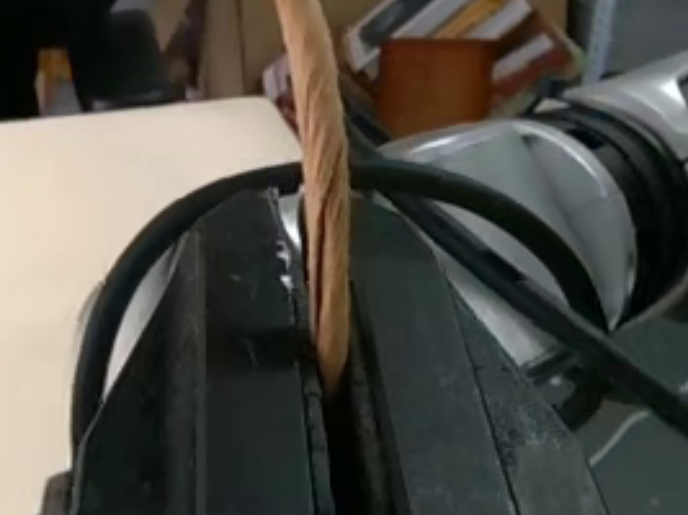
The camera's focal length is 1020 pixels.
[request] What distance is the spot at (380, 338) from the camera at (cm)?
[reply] 7.2
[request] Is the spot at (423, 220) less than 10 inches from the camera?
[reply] yes
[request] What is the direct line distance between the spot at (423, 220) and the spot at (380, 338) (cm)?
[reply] 12.2
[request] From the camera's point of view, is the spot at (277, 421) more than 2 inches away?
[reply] yes
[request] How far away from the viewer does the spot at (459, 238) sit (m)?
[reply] 0.199
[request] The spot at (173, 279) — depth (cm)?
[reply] 7.6
